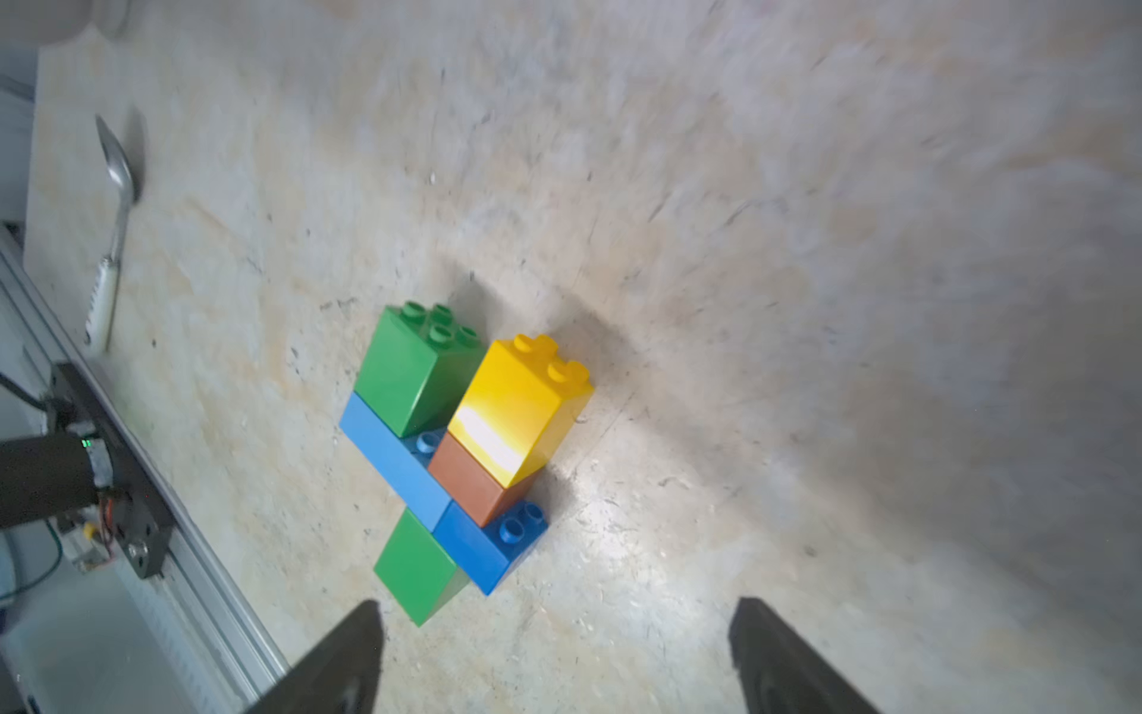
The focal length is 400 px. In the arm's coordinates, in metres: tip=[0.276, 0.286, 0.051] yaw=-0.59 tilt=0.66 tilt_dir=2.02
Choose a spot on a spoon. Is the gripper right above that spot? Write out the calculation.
Spoon: at (117, 179)
Where the gripper would land: (640, 527)
Offset right in the picture ≈ -0.382 m
Offset up in the picture ≈ 0.150 m
Picture right, in the arm's axes = (cos(yaw), sin(yaw)) = (cos(-0.59), sin(-0.59)) = (0.831, -0.556)
Picture up, in the arm's axes = (-sin(yaw), cos(yaw)) = (0.556, 0.831)
Move = offset right × picture right + offset up × picture up = -0.382 × (0.831, -0.556) + 0.150 × (0.556, 0.831) = (-0.234, 0.337) m
Goal = tip + move = (0.276, 0.286) + (-0.234, 0.337) = (0.042, 0.623) m
Distance to move = √((-0.234)² + 0.337²) = 0.410 m
Lined up (within 0.02 m)? 0.410 ≥ 0.02, so no
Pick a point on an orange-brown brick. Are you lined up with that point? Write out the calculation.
Orange-brown brick: at (476, 488)
Where the gripper would land: (640, 527)
Offset right in the picture ≈ -0.042 m
Offset up in the picture ≈ 0.014 m
Picture right, in the arm's axes = (cos(yaw), sin(yaw)) = (cos(-0.59), sin(-0.59)) = (0.831, -0.556)
Picture up, in the arm's axes = (-sin(yaw), cos(yaw)) = (0.556, 0.831)
Move = offset right × picture right + offset up × picture up = -0.042 × (0.831, -0.556) + 0.014 × (0.556, 0.831) = (-0.027, 0.035) m
Goal = tip + move = (0.276, 0.286) + (-0.027, 0.035) = (0.249, 0.321) m
Distance to move = √((-0.027)² + 0.035²) = 0.044 m
Lined up (within 0.02 m)? 0.044 ≥ 0.02, so no
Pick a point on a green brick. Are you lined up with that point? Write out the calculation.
Green brick: at (414, 365)
Where the gripper would land: (640, 527)
Offset right in the picture ≈ -0.067 m
Offset up in the picture ≈ 0.048 m
Picture right, in the arm's axes = (cos(yaw), sin(yaw)) = (cos(-0.59), sin(-0.59)) = (0.831, -0.556)
Picture up, in the arm's axes = (-sin(yaw), cos(yaw)) = (0.556, 0.831)
Move = offset right × picture right + offset up × picture up = -0.067 × (0.831, -0.556) + 0.048 × (0.556, 0.831) = (-0.029, 0.077) m
Goal = tip + move = (0.276, 0.286) + (-0.029, 0.077) = (0.247, 0.363) m
Distance to move = √((-0.029)² + 0.077²) = 0.082 m
Lined up (within 0.02 m)? 0.082 ≥ 0.02, so no
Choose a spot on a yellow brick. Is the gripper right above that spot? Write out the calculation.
Yellow brick: at (519, 408)
Where the gripper would land: (640, 527)
Offset right in the picture ≈ -0.027 m
Offset up in the picture ≈ 0.038 m
Picture right, in the arm's axes = (cos(yaw), sin(yaw)) = (cos(-0.59), sin(-0.59)) = (0.831, -0.556)
Picture up, in the arm's axes = (-sin(yaw), cos(yaw)) = (0.556, 0.831)
Move = offset right × picture right + offset up × picture up = -0.027 × (0.831, -0.556) + 0.038 × (0.556, 0.831) = (-0.001, 0.047) m
Goal = tip + move = (0.276, 0.286) + (-0.001, 0.047) = (0.275, 0.333) m
Distance to move = √((-0.001)² + 0.047²) = 0.047 m
Lined up (within 0.02 m)? 0.047 ≥ 0.02, so no
